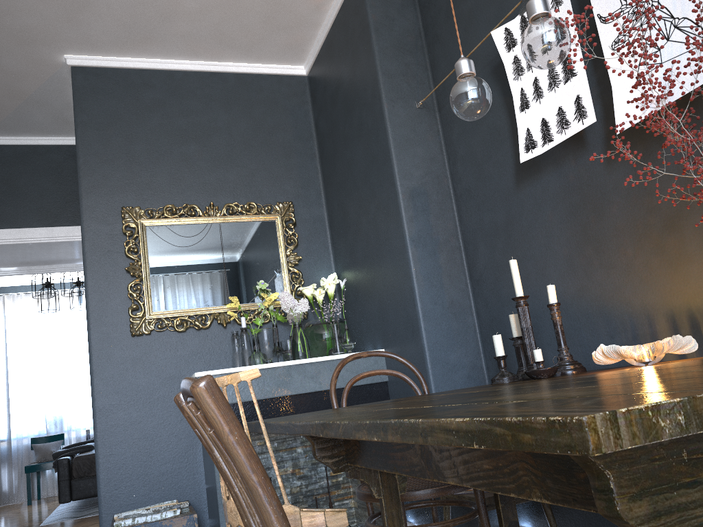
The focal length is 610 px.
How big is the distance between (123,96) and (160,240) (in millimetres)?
954

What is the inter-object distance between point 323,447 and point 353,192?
2022 millimetres

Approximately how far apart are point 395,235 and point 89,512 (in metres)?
4.74

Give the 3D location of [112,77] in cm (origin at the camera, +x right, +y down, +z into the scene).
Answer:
(-148, -121, 377)

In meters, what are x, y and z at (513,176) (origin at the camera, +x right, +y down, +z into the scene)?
(0.69, -0.41, 2.59)

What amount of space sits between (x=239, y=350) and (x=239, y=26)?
194cm

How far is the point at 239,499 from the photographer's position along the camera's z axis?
0.80m

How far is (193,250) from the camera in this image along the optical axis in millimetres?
3670

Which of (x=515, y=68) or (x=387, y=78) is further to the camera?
(x=387, y=78)

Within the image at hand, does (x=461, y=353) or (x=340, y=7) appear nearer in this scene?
(x=461, y=353)

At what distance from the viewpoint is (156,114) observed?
3.81 m

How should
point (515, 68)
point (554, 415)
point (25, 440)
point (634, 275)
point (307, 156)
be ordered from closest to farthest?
1. point (554, 415)
2. point (634, 275)
3. point (515, 68)
4. point (307, 156)
5. point (25, 440)

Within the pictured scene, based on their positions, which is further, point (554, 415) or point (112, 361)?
point (112, 361)

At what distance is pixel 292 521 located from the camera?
126 centimetres

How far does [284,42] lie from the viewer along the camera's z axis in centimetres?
389

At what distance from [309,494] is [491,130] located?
7.43 feet

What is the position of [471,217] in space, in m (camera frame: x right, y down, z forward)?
(0.58, -0.27, 2.92)

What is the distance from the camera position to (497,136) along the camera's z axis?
8.79ft

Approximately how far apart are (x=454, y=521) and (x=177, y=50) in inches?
126

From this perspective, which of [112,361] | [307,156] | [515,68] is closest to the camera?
[515,68]

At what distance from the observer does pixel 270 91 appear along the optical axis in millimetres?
4103

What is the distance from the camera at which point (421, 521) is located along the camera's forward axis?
9.84ft

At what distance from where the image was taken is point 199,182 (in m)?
3.80
